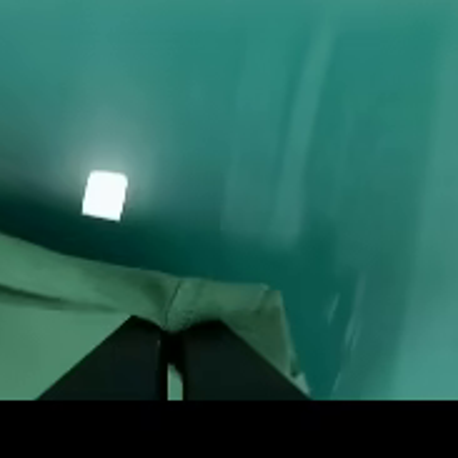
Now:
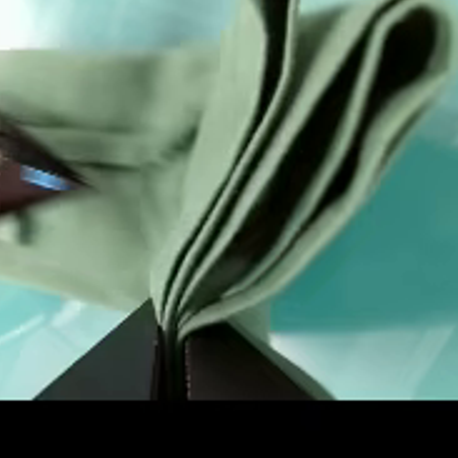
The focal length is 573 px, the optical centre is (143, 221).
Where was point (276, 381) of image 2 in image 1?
on the gripper
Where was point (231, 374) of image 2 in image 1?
on the gripper
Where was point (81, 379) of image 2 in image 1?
on the gripper
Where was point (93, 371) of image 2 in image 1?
on the gripper
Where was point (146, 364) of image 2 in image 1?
on the gripper
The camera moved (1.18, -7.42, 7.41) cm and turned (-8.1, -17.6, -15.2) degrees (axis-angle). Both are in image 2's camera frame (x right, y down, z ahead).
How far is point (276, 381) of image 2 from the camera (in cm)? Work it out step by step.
Same point in image 1: it moves with the camera, so can't triangulate
Estimated depth ≈ 11.0 cm
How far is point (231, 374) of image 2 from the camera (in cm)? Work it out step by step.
Same point in image 1: it moves with the camera, so can't triangulate
Estimated depth ≈ 11.3 cm
